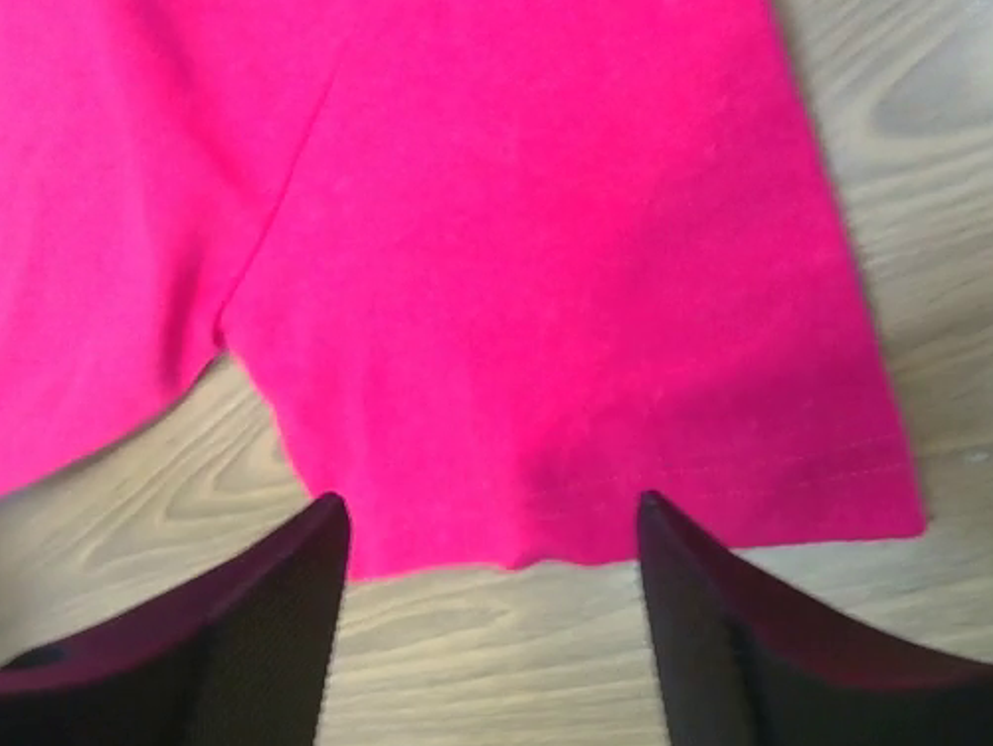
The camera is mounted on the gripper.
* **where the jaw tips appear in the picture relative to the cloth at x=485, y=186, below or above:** Below.
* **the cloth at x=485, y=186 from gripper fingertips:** 8.8 cm.
